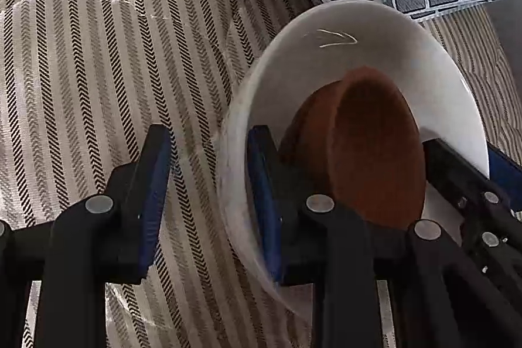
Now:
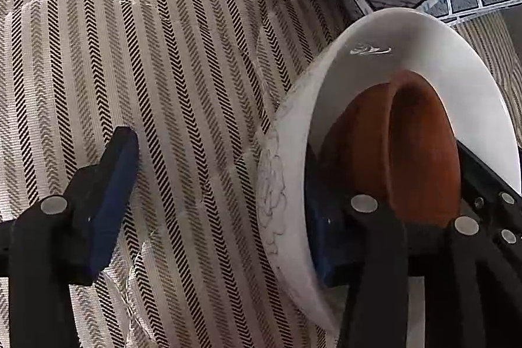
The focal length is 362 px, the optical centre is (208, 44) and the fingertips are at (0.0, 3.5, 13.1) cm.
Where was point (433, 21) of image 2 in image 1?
[389, 12]
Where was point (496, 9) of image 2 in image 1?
[478, 2]
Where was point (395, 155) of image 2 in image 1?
[355, 152]
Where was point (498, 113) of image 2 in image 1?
[464, 107]
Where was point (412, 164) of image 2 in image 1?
[374, 161]
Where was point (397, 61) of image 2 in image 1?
[352, 52]
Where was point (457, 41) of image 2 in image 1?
[419, 33]
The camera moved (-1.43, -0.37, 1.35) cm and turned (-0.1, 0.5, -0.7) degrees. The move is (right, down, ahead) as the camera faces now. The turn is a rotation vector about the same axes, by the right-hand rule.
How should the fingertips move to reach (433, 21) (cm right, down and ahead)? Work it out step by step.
In image 1: (389, 12)
Lens distortion: too large to triangulate
Depth ≈ 11.9 cm
Right of the camera ≈ 8.6 cm
Down from the camera ≈ -0.9 cm
Offset = (right, down, depth) - fingertips = (8.6, -0.9, 11.9) - (0.0, 3.5, 13.1) = (8.6, -4.4, -1.2) cm
Between the fingers? no
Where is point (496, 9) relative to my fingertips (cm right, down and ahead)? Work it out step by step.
In image 1: (478, 2)
Lens distortion: too large to triangulate
Depth ≈ 22.2 cm
Right of the camera ≈ 23.2 cm
Down from the camera ≈ -2.8 cm
Offset = (right, down, depth) - fingertips = (23.2, -2.8, 22.2) - (0.0, 3.5, 13.1) = (23.2, -6.3, 9.1) cm
Between the fingers? no
